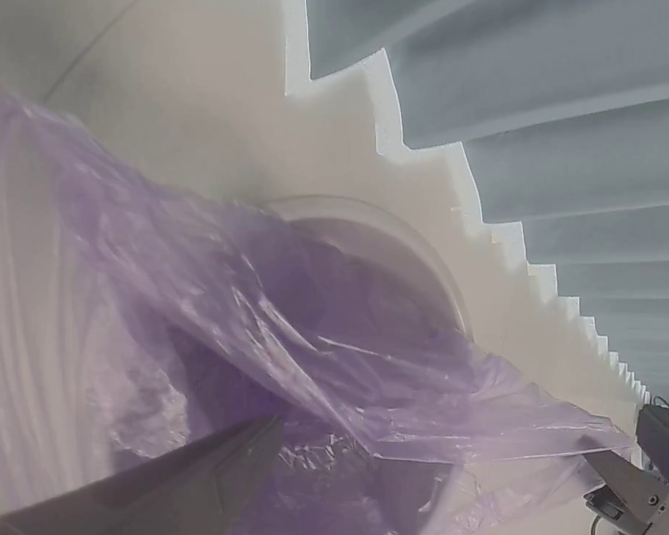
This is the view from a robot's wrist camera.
The spot at pixel 205,91 appears at a camera distance of 14.8 inches.
Of the spot at pixel 610,355 and the spot at pixel 450,111, the one with the larger depth is the spot at pixel 610,355.
Comparing the spot at pixel 496,98 and the spot at pixel 661,320, the more distant object is the spot at pixel 661,320.
Measured in 3D, the distance from the spot at pixel 205,91 to the spot at pixel 487,121 is 12.5 inches.
The real-world distance between the spot at pixel 496,98 and the spot at pixel 632,134 is approximately 7.9 inches.
